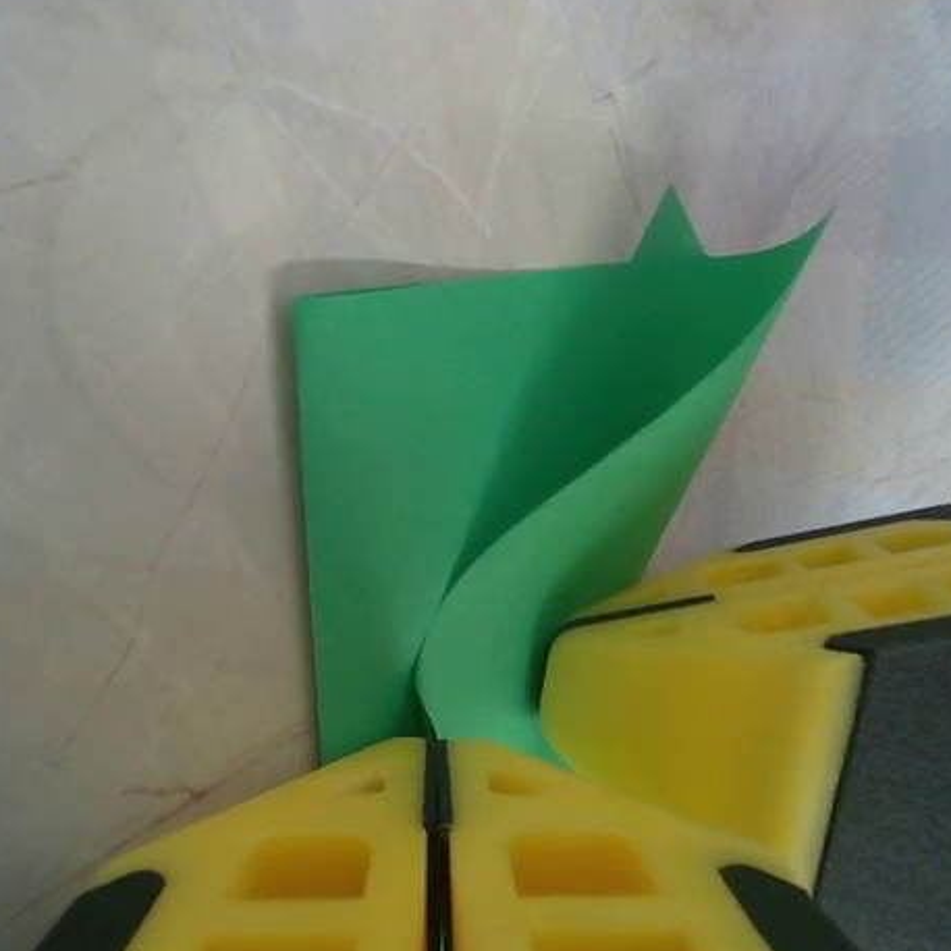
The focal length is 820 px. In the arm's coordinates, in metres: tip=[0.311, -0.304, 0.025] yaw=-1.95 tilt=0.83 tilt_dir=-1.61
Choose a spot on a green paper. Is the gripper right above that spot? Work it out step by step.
Green paper: pixel (509, 428)
Going straight down, the gripper lands at: (405, 765)
Offset right in the image ~ 0.014 m
Offset up in the image ~ 0.039 m
Image right, in the arm's axes = (cos(yaw), sin(yaw)) = (cos(-1.95), sin(-1.95)) = (-0.370, -0.929)
Image up, in the arm's axes = (-sin(yaw), cos(yaw)) = (0.929, -0.370)
Move = offset right * image right + offset up * image up = 0.014 * (-0.370, -0.929) + 0.039 * (0.929, -0.370) = (0.031, -0.027) m
Goal = tip + move = (0.311, -0.304) + (0.031, -0.027) = (0.342, -0.331) m
Length of the move = sqrt(0.031**2 + (-0.027)**2) = 0.041 m
Lined up (within 0.02 m)? 0.041 >= 0.02, so no
